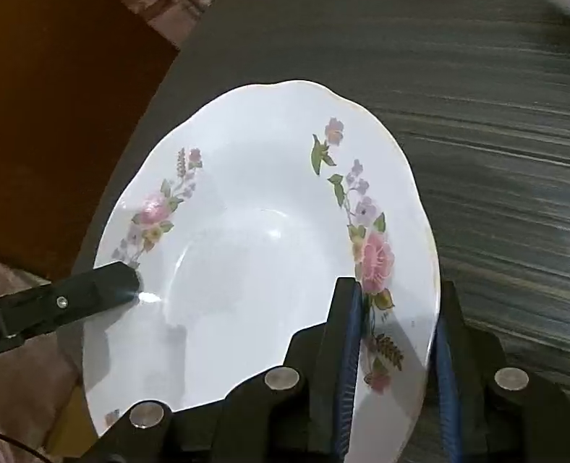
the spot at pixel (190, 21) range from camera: 0.788m.
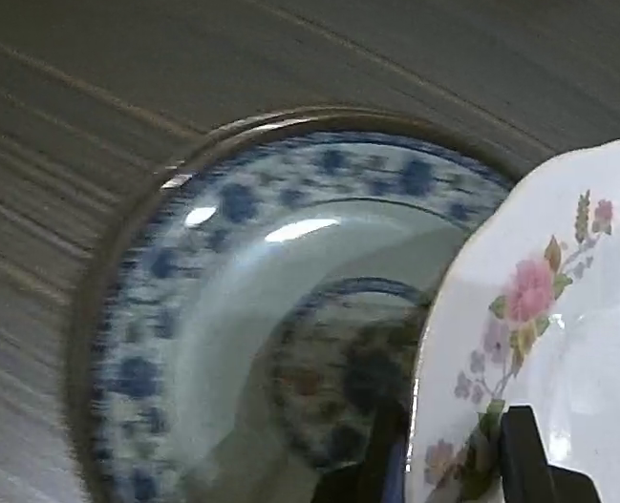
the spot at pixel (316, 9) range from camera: 0.255m.
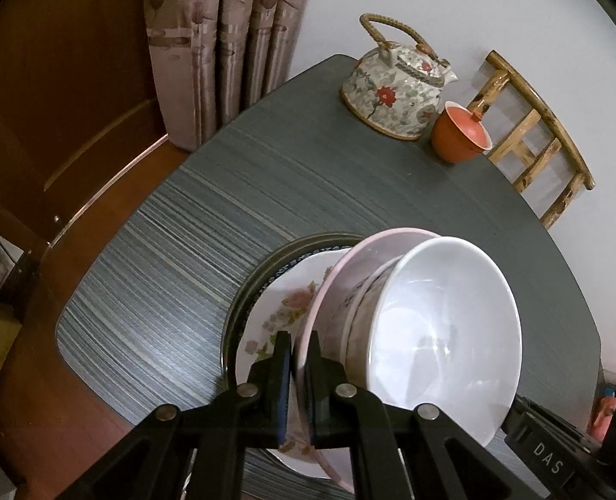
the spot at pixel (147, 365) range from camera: 0.159m.
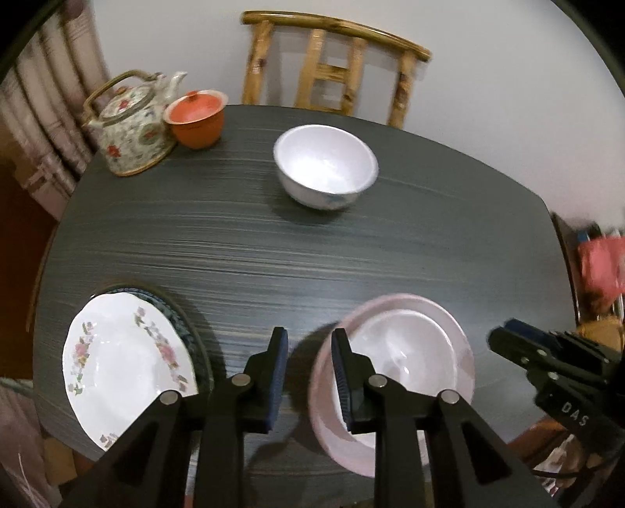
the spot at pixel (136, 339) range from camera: 0.178m.
